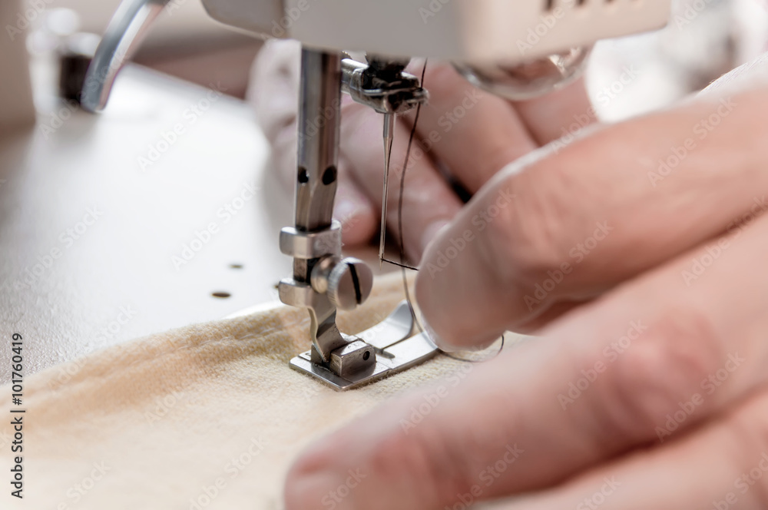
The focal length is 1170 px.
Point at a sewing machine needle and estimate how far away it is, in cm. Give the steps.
Pixel: (386, 180)
Edge pixels: (380, 267), (389, 114)
Apparent span = sqrt((389 - 380)^2 + (267 - 114)^2) = 153 px
Real span ≈ 2.8 cm
Distance = focal length * real span / apparent span = 1170 * 2.8 / 153 = 21.4 cm
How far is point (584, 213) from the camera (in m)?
0.165
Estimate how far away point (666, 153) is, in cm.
16.8
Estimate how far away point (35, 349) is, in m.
0.226
